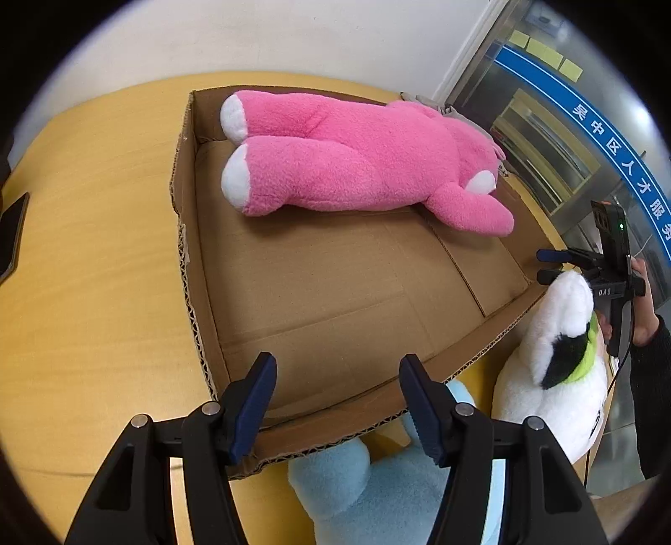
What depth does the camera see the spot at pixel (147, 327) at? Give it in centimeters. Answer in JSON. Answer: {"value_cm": 17.4}
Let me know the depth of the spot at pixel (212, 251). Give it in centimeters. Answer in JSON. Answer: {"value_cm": 20.7}
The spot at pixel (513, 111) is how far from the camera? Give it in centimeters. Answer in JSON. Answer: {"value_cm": 61.0}
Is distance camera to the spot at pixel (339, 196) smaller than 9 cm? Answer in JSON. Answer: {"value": false}
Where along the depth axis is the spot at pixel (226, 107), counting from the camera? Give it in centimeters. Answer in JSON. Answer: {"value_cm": 19.1}
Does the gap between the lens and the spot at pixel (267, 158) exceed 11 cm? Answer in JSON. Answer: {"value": true}
